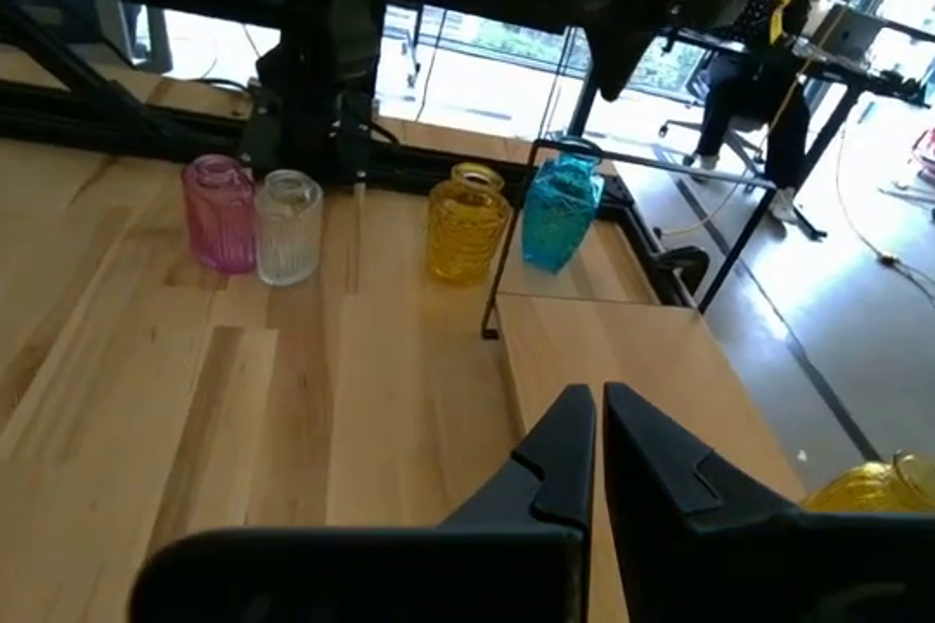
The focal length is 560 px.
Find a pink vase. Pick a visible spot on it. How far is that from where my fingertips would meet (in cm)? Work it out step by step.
Where the fingertips would meet: at (600, 407), depth ≈ 10.9 cm
Pink vase: at (219, 191), depth ≈ 42.4 cm
Ahead = object depth − fingertip depth = 42.4 − 10.9 = 31.5 cm
Right of the fingertips ≈ -25.9 cm
Down from the fingertips ≈ -11.1 cm
Straight-line distance = √(ahead² + right² + down²) = √(31.5² + (-25.9)² + (-11.1)²) = 42.3 cm
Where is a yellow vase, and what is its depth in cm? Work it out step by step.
Pixel: (470, 208)
Edge pixels: (464, 282), (473, 165)
Span in the image = √((473 − 464)² + (282 − 165)²) = 117 px
True span ≈ 10.6 cm
Depth = focal length × true span / span in the image = 560 × 10.6 / 117 = 50.7 cm
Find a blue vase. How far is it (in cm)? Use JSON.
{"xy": [565, 189], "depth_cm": 53.5}
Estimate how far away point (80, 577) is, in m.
0.276
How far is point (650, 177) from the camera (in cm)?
307.5
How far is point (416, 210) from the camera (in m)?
0.604
